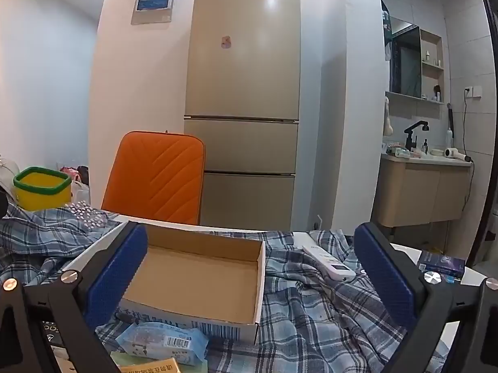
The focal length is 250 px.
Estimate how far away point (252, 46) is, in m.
1.064
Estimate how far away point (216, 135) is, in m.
1.111
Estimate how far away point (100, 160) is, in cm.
163.7
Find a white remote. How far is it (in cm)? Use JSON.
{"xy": [333, 267], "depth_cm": 31.5}
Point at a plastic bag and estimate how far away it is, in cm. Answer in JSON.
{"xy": [146, 339], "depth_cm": 16.3}
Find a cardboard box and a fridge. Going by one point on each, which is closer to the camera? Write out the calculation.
Cardboard box: at (193, 279), depth ≈ 31.7 cm
Fridge: at (243, 86), depth ≈ 108.6 cm
Compare the depths: 31.7 < 108.6
Closer to the camera: cardboard box
